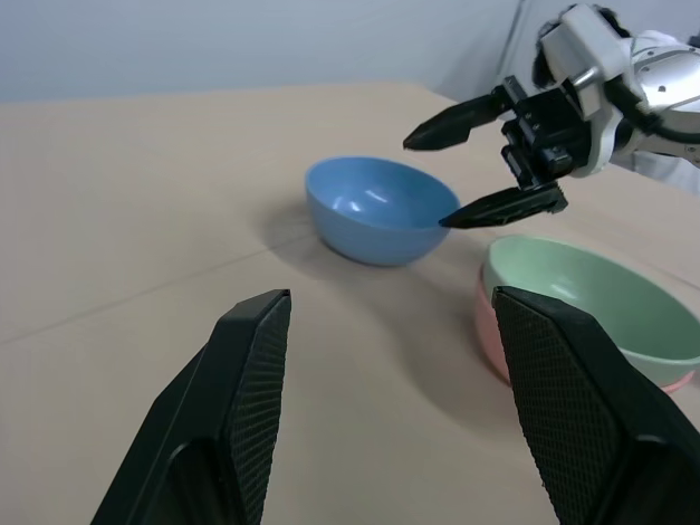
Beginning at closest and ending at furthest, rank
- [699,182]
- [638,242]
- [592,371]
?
[592,371]
[638,242]
[699,182]

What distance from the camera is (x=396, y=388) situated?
0.883 feet

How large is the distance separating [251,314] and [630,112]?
0.246 metres

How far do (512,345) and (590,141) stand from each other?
0.230 m

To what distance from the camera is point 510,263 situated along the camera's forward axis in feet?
1.030

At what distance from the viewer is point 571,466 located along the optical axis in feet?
0.219

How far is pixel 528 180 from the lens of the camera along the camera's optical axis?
0.292 metres

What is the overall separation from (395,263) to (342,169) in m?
0.126

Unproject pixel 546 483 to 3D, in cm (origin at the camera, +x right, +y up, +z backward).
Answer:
(3.4, -3.9, -7.6)

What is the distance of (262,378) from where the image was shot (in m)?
0.075

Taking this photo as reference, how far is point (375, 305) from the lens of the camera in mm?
330

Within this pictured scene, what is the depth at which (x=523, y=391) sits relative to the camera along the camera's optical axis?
0.283 ft

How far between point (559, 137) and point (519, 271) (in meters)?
0.097

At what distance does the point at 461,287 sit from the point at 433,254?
47mm

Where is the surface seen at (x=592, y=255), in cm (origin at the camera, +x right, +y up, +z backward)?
(17.8, 0.5, -31.9)

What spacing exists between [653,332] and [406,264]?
0.179m

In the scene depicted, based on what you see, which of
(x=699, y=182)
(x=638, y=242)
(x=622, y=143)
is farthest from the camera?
(x=699, y=182)

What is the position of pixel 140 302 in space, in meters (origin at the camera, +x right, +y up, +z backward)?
(-0.143, -0.027, -0.300)

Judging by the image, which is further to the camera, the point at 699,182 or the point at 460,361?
the point at 699,182

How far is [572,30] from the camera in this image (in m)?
0.247

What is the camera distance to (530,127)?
0.280 meters

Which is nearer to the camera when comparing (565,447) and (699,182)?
(565,447)
